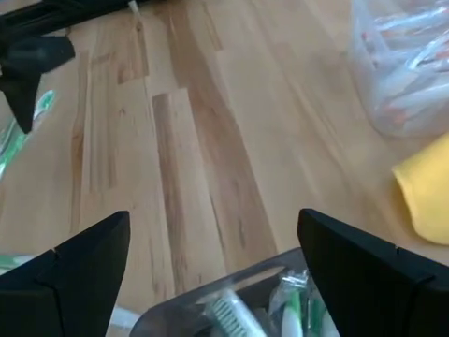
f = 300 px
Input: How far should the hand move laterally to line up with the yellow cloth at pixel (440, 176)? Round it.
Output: right by 0.17 metres
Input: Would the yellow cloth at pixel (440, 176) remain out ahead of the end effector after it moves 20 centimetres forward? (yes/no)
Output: no
